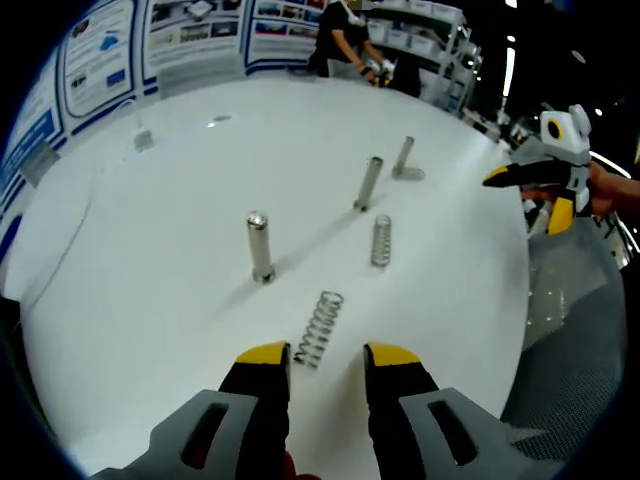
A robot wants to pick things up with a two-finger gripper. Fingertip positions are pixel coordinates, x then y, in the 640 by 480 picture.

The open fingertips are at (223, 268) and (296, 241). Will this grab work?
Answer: Yes

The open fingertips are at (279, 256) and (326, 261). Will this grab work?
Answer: No

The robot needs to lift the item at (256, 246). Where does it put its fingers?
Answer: [[223, 248], [300, 259]]

